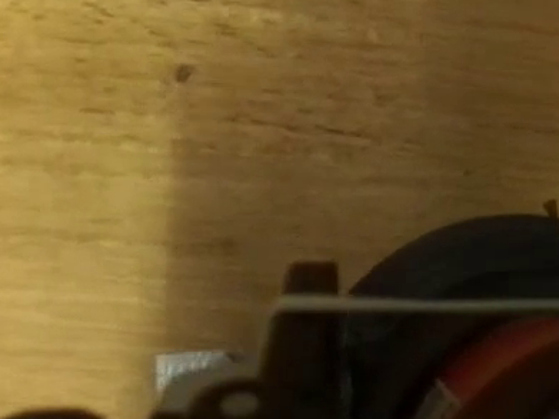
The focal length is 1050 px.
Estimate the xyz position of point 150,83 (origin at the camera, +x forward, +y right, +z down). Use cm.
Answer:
(24.6, -2.9, -2.9)

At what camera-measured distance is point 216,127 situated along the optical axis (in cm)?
24.6

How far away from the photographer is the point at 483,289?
226mm

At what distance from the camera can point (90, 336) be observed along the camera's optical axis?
249 millimetres

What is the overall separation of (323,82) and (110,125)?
0.05 meters

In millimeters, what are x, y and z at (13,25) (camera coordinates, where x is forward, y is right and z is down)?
(248, -60, -42)

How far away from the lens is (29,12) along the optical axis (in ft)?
0.81

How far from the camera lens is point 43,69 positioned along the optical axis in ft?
0.81

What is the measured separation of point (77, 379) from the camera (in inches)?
9.81

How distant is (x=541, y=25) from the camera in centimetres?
24.1

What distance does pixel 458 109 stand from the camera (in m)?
0.24

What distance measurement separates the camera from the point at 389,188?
24.4 centimetres

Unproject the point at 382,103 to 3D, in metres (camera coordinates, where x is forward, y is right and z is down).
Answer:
(0.244, 0.024, -0.025)

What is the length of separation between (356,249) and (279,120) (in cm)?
3.5
